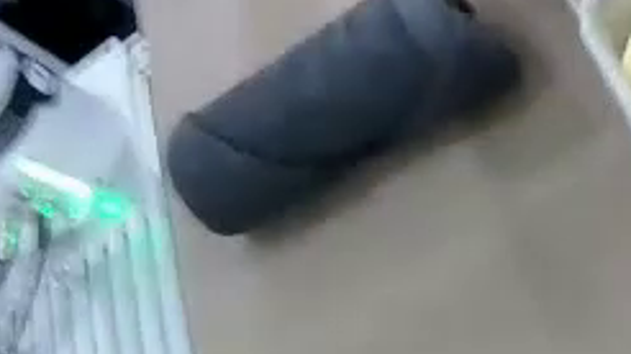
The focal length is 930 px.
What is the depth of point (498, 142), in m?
0.53
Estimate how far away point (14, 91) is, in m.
0.84
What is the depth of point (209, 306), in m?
0.60
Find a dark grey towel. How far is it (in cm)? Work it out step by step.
Position in the image: (403, 65)
Edge pixels: (303, 43), (366, 160)
Size in pixels = sqrt((366 - 303)**2 + (160 - 43)**2) = 133 px
Actual size ~ 7.9 cm
Depth = focal length * actual size / size in pixels = 930 * 7.9 / 133 = 55.2 cm
